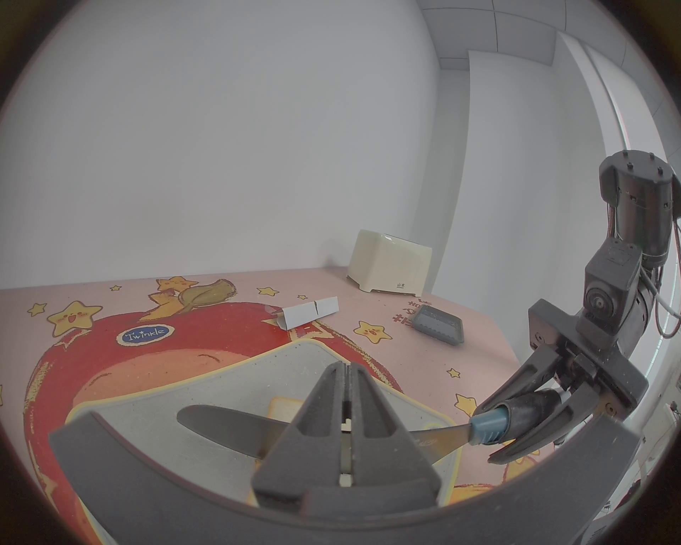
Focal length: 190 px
Question: is point (374,251) nearer to camera compared to point (310,254)
Answer yes or no.
Answer: Yes

Question: is point (283,163) nearer to camera compared to point (328,332)
Answer yes or no.
Answer: No

Question: is point (436,233) nearer to camera compared to point (320,339)
Answer yes or no.
Answer: No

Question: the camera and point (308,260) less than 1000 millimeters apart? Answer yes or no.
Answer: Yes

